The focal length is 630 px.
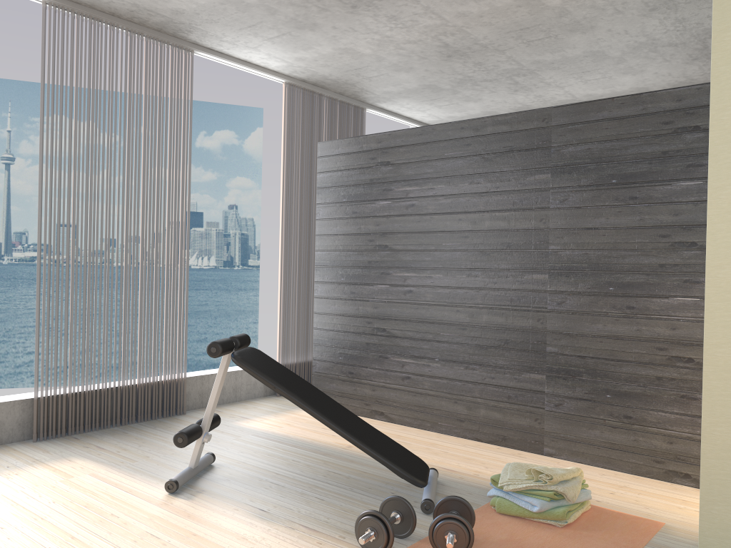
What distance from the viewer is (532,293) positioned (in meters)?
3.95

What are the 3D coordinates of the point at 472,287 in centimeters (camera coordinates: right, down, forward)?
(72, 9, 422)

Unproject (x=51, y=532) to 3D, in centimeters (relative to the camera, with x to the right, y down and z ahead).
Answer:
(-130, 107, 261)

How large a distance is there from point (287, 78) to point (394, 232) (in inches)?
71.5

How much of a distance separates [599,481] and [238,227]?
1249 inches

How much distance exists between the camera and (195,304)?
3317 cm

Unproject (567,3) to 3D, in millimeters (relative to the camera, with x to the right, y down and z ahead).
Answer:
(1230, -1647, 3848)

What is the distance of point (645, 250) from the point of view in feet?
11.6

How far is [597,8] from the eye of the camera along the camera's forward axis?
3911 mm

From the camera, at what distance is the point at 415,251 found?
14.8 ft

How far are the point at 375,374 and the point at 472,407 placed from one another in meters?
0.83

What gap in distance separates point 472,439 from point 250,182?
31267mm

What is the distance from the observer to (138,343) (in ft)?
14.7

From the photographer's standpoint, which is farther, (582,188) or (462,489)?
(582,188)

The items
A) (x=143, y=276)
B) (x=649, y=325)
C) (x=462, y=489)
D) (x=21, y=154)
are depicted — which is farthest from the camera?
(x=21, y=154)

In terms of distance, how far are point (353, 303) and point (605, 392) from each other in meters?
1.98

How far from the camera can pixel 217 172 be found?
1318 inches

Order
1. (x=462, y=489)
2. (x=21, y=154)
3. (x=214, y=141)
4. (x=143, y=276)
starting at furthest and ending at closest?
(x=214, y=141)
(x=21, y=154)
(x=143, y=276)
(x=462, y=489)

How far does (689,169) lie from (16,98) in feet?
110

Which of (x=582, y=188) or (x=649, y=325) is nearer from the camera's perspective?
(x=649, y=325)

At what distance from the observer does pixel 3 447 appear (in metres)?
3.80

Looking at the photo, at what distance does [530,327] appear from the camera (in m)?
3.95

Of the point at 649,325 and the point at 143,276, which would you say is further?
the point at 143,276
